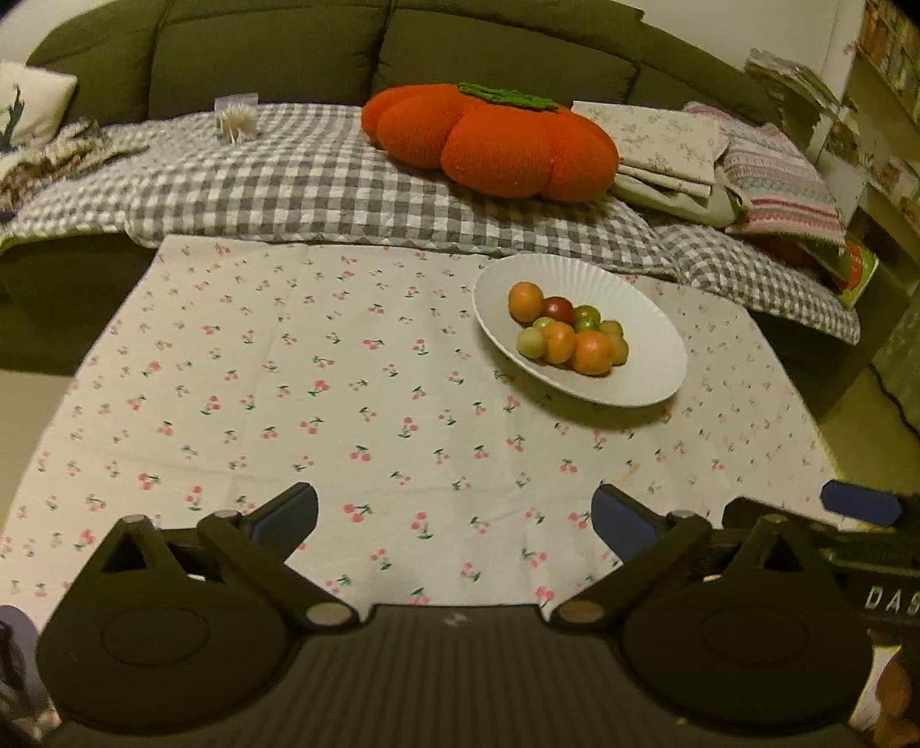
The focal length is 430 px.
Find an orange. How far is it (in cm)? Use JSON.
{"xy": [560, 336], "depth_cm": 34.2}
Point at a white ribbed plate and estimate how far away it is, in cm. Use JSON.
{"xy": [653, 372], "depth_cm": 36.5}
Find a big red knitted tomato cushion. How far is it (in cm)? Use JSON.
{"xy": [528, 147], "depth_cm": 43.5}
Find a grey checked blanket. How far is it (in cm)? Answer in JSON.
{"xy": [311, 180], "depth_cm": 44.5}
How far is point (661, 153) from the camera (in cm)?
60.9
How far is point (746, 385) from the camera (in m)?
0.425
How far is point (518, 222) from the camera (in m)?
0.494
